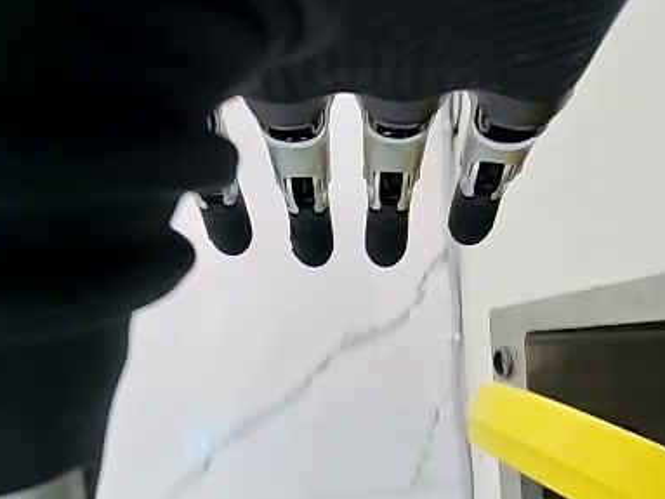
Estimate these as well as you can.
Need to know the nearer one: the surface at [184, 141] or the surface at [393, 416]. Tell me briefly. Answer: The surface at [184, 141], by the look of it.
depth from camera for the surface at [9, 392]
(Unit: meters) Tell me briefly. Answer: 0.054 m or so.
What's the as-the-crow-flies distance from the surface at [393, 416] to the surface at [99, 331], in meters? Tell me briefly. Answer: About 0.529 m, straight-line.
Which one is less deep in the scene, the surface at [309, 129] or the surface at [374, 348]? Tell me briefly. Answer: Looks like the surface at [309, 129].
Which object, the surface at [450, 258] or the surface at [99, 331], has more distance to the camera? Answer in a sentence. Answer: The surface at [450, 258] lies farther out.
